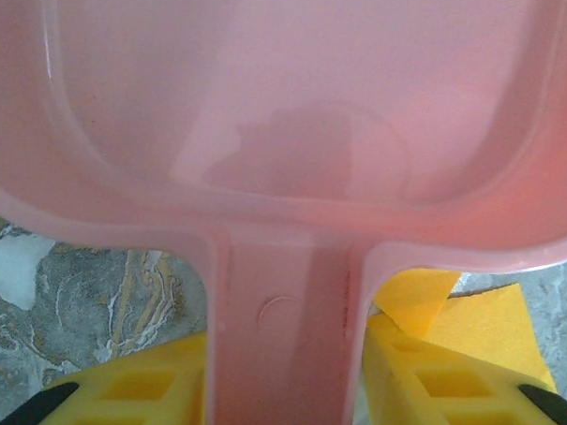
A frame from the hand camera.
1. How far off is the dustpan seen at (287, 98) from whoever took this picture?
8.8 cm
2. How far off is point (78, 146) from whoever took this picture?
8.8 cm
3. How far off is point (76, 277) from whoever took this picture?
9.6 cm
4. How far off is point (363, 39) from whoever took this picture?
8.6 cm
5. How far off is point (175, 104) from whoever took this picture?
8.8 cm
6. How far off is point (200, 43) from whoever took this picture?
8.6 cm
